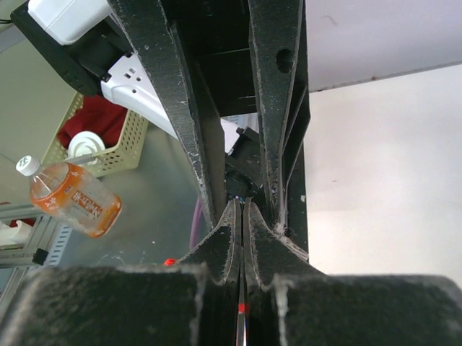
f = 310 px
Question: Which border of the frame, right or left, lies nearest the basket at pixel (118, 158)?
Answer: left

Question: After flipping this image so left swaps with right, is the basket at pixel (118, 158) on the right or left?
Answer: right

